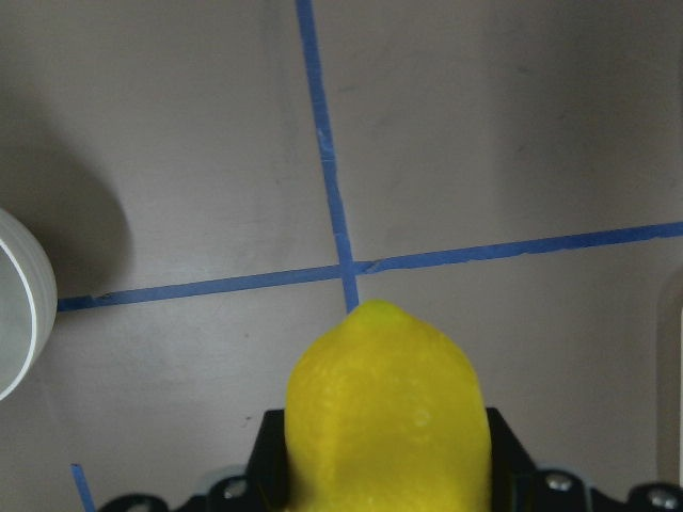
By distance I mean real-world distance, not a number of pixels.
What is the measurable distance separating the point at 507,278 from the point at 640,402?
0.464 feet

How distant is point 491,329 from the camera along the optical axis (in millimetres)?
356

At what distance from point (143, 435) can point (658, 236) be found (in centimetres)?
41.0

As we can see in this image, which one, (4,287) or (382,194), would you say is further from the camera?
(4,287)

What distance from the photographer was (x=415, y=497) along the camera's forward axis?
12.7cm

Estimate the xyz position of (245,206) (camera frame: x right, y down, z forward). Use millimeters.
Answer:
(-68, -34, 343)

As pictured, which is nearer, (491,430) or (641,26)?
(491,430)

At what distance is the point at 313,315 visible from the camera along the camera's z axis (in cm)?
36.2

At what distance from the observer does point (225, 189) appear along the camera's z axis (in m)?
0.341

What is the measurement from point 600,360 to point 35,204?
42.0cm

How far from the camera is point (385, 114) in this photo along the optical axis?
32.1 centimetres

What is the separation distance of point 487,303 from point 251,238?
0.567 feet

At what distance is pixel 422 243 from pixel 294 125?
117 millimetres

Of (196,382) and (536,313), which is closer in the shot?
(536,313)

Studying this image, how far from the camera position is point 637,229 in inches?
13.05

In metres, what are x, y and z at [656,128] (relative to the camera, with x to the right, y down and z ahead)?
(0.199, -0.081, 0.314)

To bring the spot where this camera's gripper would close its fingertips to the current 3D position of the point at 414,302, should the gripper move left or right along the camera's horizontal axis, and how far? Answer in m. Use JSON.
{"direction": "right", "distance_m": 0.039}

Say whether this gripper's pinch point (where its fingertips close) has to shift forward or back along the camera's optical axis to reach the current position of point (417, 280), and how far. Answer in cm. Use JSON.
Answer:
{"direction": "forward", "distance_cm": 19.0}

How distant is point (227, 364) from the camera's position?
37.7cm

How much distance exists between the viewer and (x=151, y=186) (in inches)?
13.52

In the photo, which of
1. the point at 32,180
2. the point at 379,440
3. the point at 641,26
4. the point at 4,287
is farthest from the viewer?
the point at 4,287

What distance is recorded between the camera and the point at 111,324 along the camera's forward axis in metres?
0.374

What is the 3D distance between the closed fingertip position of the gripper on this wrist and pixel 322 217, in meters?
0.202

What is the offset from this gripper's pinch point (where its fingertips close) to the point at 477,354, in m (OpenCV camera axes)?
(0.086, 0.014, 0.202)

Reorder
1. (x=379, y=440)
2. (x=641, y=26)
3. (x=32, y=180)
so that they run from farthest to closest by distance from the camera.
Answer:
(x=32, y=180) → (x=641, y=26) → (x=379, y=440)

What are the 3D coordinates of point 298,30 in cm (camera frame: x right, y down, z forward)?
(-2.8, -14.1, 31.1)

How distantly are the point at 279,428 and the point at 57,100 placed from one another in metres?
0.299
